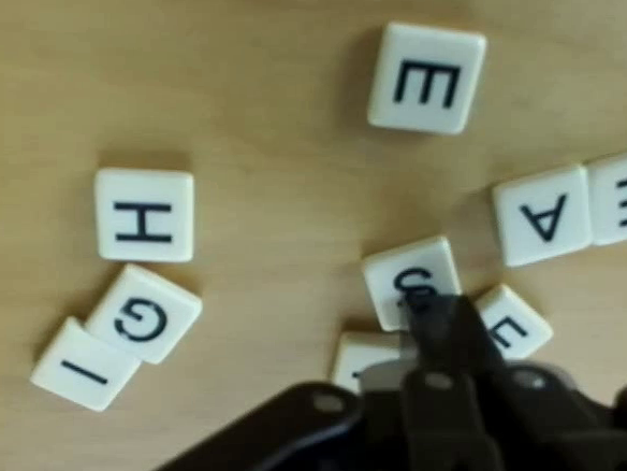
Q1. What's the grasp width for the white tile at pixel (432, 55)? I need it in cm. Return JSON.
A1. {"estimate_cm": 1.9}

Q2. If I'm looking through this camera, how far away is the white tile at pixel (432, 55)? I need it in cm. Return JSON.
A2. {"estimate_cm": 14.2}

